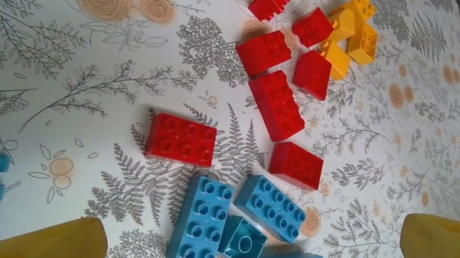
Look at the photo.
State the distance between the gripper fingertips and the loose legos. Report lengths in cm. Round it. Spell it out.
twenty centimetres

